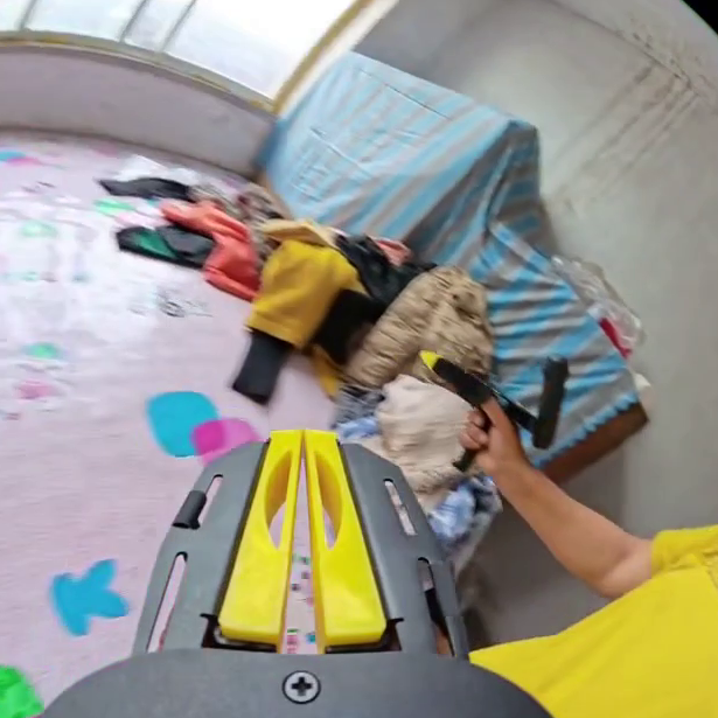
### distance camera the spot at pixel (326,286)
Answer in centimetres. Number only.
68.3

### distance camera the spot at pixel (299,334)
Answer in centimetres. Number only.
65.9

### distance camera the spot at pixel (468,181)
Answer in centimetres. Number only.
101.8

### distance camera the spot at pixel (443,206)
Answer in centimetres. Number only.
105.5

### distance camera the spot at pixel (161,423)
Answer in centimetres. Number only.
37.4

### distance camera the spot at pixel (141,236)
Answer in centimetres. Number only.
64.3

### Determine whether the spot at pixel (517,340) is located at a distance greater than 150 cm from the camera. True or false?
False

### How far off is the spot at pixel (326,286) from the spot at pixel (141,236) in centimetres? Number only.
44.7

